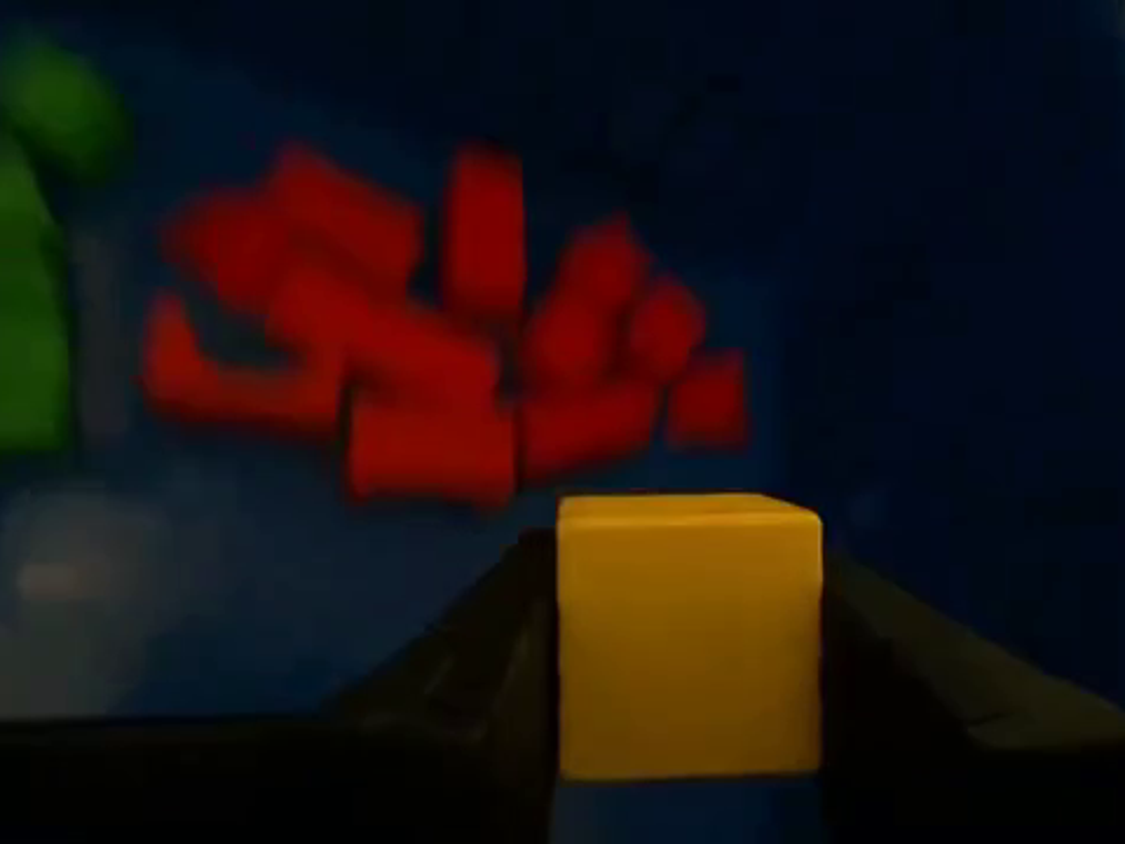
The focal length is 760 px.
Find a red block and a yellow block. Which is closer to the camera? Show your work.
Red block: pixel (486, 198), depth ≈ 31.8 cm
Yellow block: pixel (690, 570), depth ≈ 9.0 cm
Depths: 9.0 < 31.8
Closer: yellow block
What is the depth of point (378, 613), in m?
0.280
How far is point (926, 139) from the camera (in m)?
0.310
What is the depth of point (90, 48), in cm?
29.6
